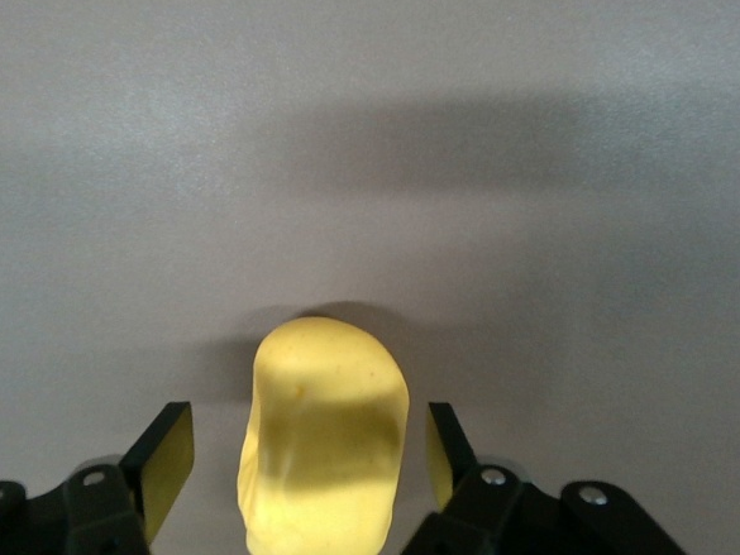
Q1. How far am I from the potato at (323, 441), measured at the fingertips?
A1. 0.011 metres

